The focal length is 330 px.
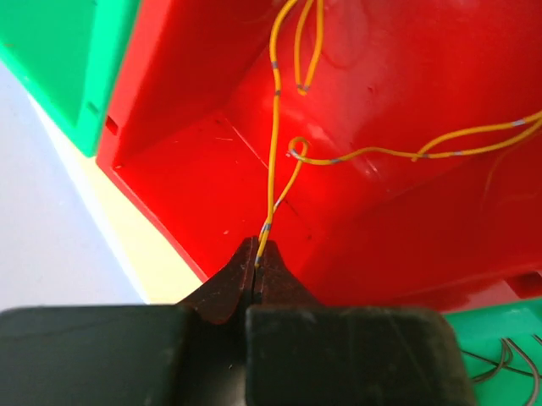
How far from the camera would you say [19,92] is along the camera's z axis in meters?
0.324

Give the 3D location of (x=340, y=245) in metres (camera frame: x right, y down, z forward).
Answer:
(0.033, 0.019, 0.167)

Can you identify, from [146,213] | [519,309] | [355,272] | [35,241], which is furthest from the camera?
[35,241]

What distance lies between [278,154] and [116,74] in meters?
0.097

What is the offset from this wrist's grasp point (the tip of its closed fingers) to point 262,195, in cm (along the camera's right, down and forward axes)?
(0.0, -2.3, 3.8)

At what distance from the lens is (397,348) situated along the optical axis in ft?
0.105

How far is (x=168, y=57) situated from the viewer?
107 mm

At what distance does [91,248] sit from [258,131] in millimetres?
333

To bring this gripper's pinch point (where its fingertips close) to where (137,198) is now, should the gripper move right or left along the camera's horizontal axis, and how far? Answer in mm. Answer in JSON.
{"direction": "left", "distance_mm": 56}

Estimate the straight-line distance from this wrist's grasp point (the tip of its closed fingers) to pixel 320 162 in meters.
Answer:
0.054

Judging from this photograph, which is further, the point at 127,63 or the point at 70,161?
the point at 70,161

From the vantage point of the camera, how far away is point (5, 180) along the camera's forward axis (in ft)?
1.078

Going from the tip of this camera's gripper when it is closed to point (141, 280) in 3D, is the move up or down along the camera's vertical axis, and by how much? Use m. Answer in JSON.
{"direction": "down", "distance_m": 0.083}

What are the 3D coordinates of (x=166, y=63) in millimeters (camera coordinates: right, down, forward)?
(-35, -48, 109)

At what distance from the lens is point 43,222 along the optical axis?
36.4 centimetres

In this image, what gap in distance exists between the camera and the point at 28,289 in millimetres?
364

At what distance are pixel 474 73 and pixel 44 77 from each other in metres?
0.180

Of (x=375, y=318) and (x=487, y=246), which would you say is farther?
(x=487, y=246)

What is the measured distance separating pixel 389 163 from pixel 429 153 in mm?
18

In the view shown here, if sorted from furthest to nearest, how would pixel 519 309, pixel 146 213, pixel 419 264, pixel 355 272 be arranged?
pixel 146 213
pixel 355 272
pixel 419 264
pixel 519 309

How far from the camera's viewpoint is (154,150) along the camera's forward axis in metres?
0.162

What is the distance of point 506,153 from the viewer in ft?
0.386

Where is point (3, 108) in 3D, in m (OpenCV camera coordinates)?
(-0.260, -0.096, 0.316)

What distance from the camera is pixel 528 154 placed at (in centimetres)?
10.8

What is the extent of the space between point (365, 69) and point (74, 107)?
131mm

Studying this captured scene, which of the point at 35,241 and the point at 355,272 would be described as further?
the point at 35,241

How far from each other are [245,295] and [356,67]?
111 millimetres
